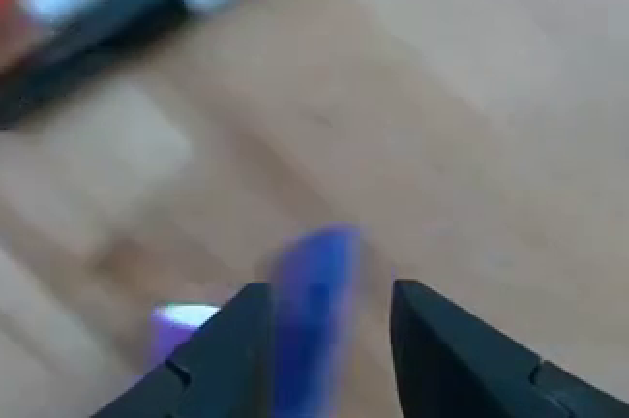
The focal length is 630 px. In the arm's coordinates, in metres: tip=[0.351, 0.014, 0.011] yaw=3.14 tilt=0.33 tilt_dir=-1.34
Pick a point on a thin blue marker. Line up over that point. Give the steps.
Thin blue marker: at (310, 357)
Where the gripper would land: (339, 285)
Offset right in the image ~ -0.006 m
Offset up in the image ~ -0.014 m
Image right, in the arm's axes = (cos(yaw), sin(yaw)) = (cos(3.14), sin(3.14)) = (-1.000, 0.002)
Image up, in the arm's axes = (-sin(yaw), cos(yaw)) = (-0.002, -1.000)
Move = offset right * image right + offset up * image up = -0.006 * (-1.000, 0.002) + (-0.014) * (-0.002, -1.000) = (0.006, 0.014) m
Target = tip + move = (0.351, 0.014) + (0.006, 0.014) = (0.357, 0.028) m
Distance to move = sqrt(0.006**2 + 0.014**2) = 0.015 m
Lined up to begin with (within 0.02 m)? 0.015 < 0.02, so yes
